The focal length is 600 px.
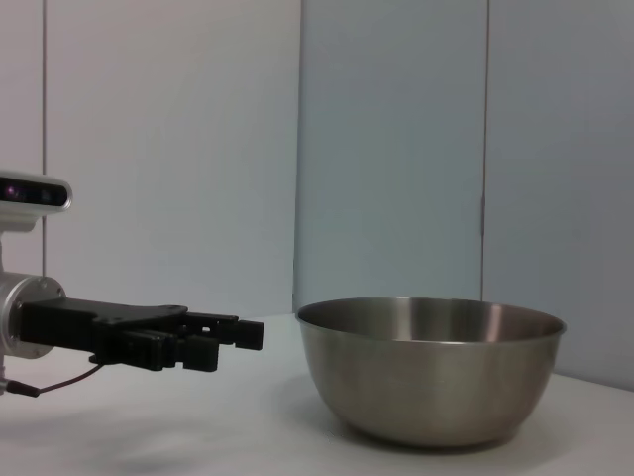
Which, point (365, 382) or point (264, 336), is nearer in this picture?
point (365, 382)

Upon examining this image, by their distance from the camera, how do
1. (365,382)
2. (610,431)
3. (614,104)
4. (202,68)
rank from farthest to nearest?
(202,68) → (614,104) → (610,431) → (365,382)

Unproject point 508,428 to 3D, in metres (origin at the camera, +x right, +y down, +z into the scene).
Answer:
(0.137, 0.140, 0.448)

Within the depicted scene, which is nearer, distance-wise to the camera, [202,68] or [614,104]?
[614,104]

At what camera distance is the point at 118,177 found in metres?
0.86

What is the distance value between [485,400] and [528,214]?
0.35 m

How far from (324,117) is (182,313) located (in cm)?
66.1

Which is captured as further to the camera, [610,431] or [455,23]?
[455,23]

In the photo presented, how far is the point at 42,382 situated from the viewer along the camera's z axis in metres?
0.60

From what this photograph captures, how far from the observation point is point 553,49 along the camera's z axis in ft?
2.26

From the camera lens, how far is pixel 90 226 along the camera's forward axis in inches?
32.96

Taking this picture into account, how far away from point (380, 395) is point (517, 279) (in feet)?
1.20

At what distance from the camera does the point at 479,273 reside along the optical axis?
774mm

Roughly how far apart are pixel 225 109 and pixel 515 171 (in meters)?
0.47

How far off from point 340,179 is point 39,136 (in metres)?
0.45

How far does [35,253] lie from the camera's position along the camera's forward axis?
2.614ft

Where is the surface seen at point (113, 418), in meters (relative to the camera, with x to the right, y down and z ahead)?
(-0.174, 0.148, 0.500)

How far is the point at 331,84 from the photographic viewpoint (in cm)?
100.5

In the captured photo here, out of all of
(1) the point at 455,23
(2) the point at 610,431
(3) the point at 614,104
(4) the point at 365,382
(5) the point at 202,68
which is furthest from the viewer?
(5) the point at 202,68

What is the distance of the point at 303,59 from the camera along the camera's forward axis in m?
1.06

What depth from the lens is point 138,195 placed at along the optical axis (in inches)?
34.63

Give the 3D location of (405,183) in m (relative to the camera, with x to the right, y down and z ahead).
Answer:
(0.120, -0.081, 0.878)

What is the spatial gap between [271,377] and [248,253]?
401 millimetres
